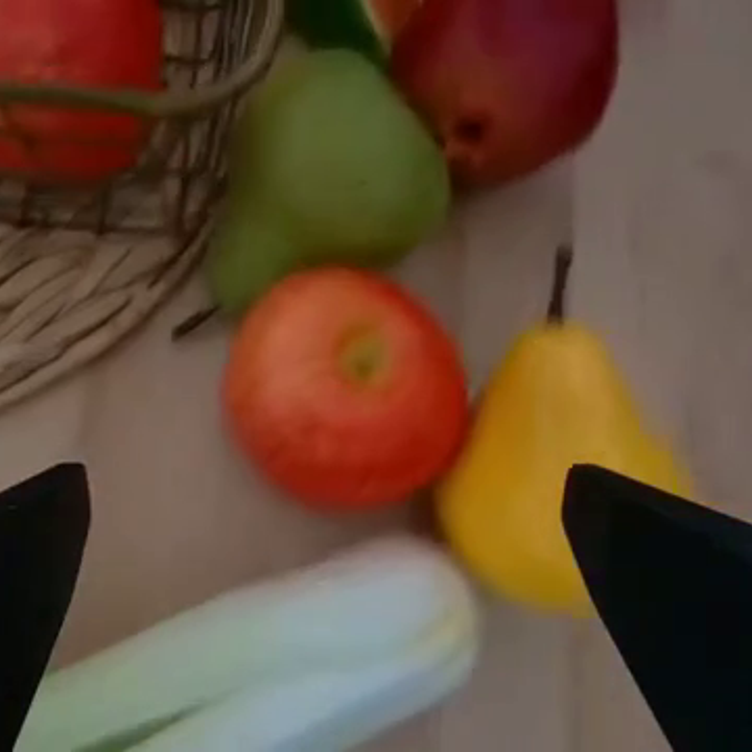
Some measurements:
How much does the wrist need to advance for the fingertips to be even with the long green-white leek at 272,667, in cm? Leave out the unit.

5.0

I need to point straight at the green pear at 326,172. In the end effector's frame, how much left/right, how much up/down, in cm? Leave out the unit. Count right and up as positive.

(0.5, 4.5)

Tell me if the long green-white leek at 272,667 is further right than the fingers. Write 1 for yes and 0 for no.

0

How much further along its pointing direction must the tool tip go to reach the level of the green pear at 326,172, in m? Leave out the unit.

0.119

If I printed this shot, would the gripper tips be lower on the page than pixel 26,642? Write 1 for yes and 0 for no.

0

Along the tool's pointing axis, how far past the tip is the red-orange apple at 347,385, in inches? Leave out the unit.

3.1

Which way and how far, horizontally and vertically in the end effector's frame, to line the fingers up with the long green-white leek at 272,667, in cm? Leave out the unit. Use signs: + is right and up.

(-1.1, -8.1)

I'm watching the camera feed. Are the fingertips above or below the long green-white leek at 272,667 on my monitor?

above

